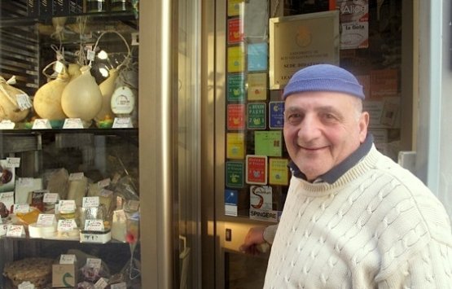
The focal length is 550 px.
[INFO] estimated width of the certificate on wall at (x=301, y=44): 0.19 m
[INFO] the paper sign at (x=256, y=169) measured width: 0.07 m
[INFO] the lavender knit cap at (x=323, y=81) or the paper sign at (x=256, y=169) nearer camera: the lavender knit cap
